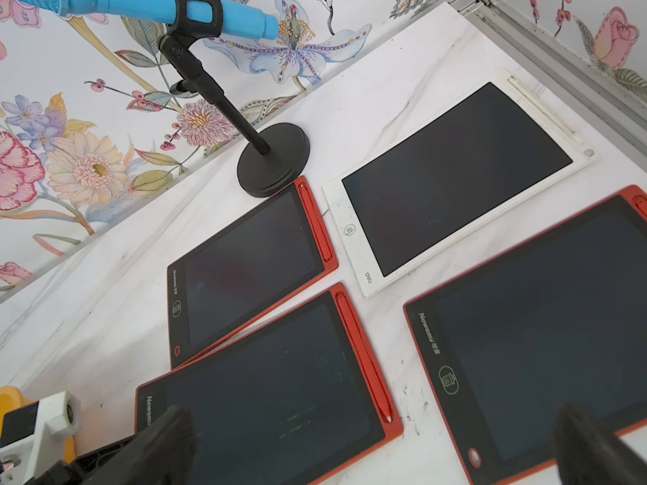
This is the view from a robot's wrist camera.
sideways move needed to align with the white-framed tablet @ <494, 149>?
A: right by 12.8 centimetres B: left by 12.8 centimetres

A

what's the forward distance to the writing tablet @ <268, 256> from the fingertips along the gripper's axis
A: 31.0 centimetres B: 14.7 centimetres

A

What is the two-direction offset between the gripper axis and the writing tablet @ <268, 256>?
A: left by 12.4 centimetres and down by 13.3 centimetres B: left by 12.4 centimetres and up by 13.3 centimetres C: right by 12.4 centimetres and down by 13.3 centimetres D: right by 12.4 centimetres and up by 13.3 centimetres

A

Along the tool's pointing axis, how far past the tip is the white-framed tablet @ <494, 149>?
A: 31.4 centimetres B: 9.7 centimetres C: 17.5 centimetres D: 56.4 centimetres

A

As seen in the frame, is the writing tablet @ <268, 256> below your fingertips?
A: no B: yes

A

